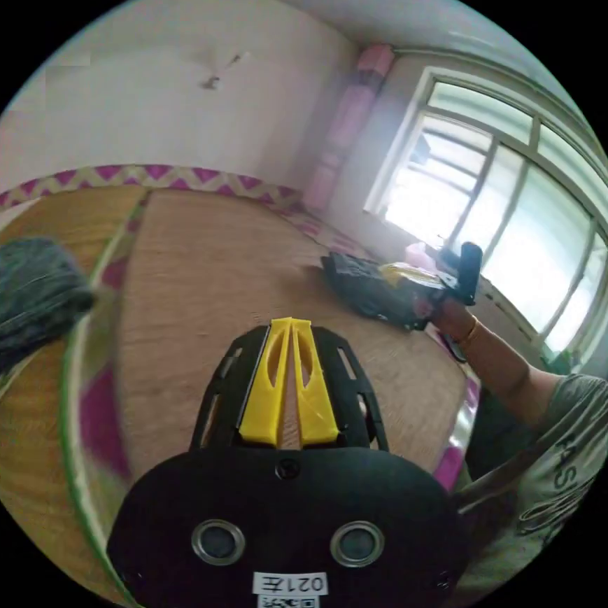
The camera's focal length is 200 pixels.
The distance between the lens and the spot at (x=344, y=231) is 163.6 centimeters.
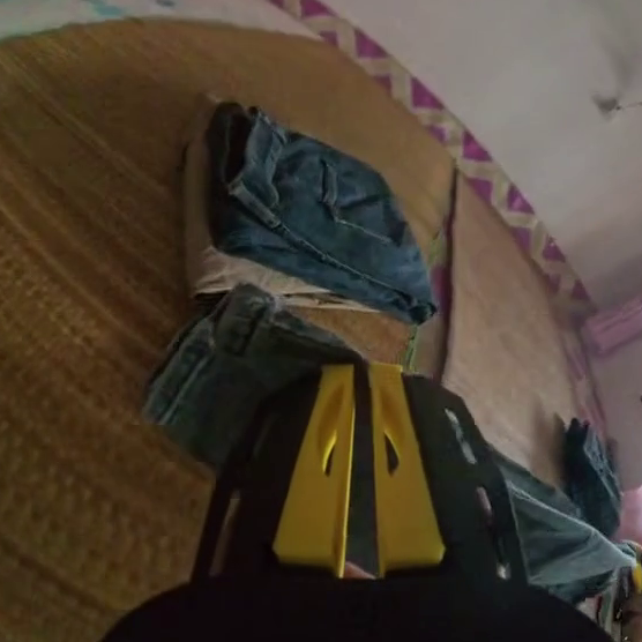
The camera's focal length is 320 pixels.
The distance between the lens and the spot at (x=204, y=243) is 30.9 centimeters.
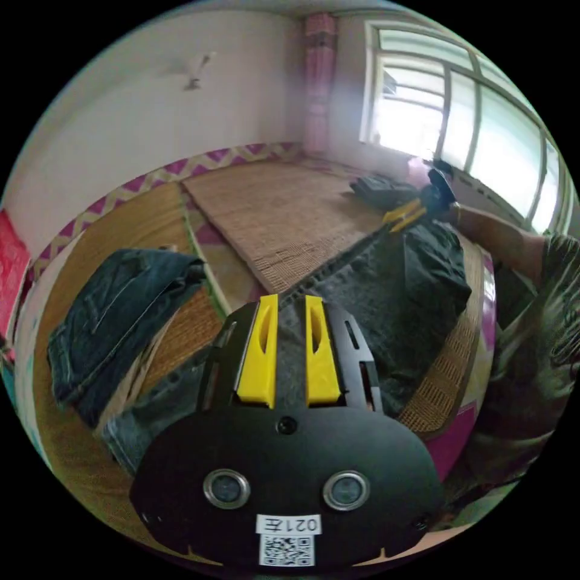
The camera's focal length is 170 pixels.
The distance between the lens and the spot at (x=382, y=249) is 42.5 centimeters.
